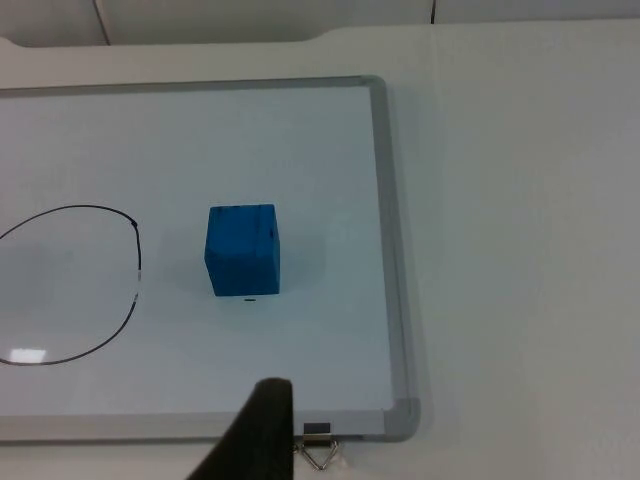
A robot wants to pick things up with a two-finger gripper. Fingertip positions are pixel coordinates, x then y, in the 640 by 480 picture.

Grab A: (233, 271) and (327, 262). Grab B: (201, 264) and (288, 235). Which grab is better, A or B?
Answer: B

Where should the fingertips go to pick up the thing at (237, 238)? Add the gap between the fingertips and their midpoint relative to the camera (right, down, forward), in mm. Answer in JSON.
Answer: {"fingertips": [[199, 257], [292, 254]], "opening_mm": 70, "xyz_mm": [-55, -1, 459]}

